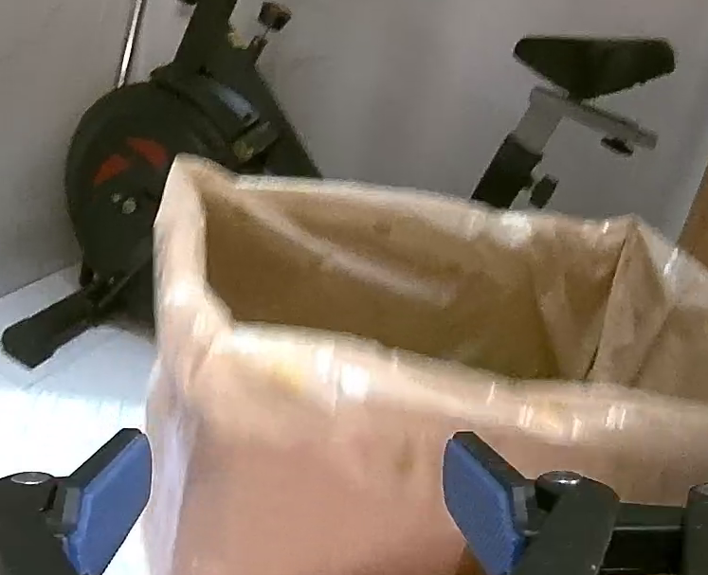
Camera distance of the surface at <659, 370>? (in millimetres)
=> 399 mm or so.
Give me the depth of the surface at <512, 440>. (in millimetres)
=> Roughly 232 mm.
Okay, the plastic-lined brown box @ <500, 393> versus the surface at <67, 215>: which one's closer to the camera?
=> Closer: the plastic-lined brown box @ <500, 393>
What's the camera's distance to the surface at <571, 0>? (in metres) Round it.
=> The camera is 1.17 m from the surface at <571, 0>.
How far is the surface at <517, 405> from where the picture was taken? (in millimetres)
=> Roughly 231 mm.
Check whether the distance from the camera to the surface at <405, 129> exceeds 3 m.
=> No.
